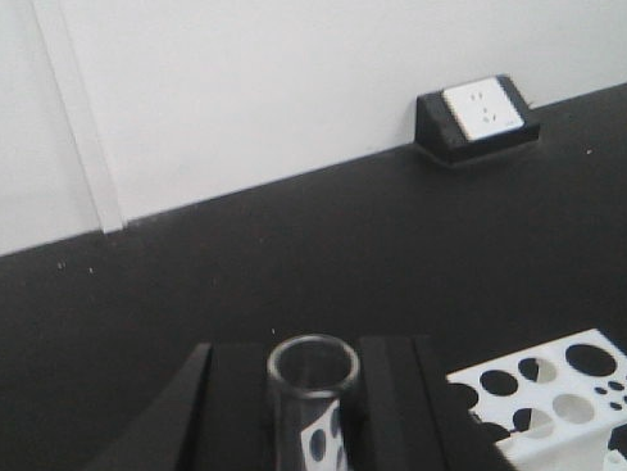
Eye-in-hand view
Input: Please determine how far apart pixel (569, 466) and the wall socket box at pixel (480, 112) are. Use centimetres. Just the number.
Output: 57.0
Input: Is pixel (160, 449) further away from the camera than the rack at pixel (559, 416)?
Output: Nope.
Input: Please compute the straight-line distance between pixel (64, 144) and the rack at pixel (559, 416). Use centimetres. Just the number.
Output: 57.2
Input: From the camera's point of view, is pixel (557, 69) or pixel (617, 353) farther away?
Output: pixel (557, 69)
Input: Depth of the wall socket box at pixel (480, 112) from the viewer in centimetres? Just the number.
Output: 85.3
